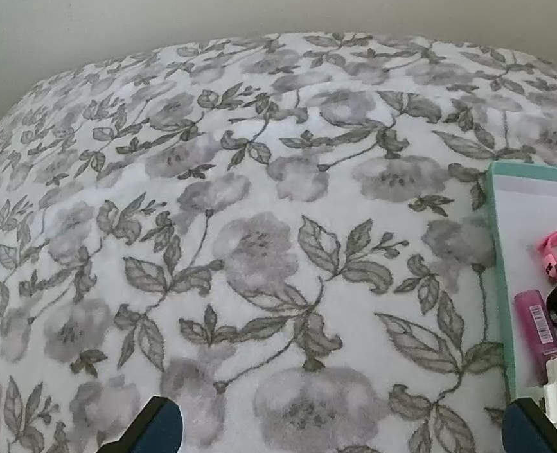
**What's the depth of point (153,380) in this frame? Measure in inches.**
9.7 inches.

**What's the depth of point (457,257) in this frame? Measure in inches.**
10.2 inches.

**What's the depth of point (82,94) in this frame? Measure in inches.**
23.1 inches.

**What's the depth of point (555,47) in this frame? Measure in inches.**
16.8 inches.

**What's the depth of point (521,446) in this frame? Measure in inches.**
3.1 inches.

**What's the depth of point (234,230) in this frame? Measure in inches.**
12.4 inches.

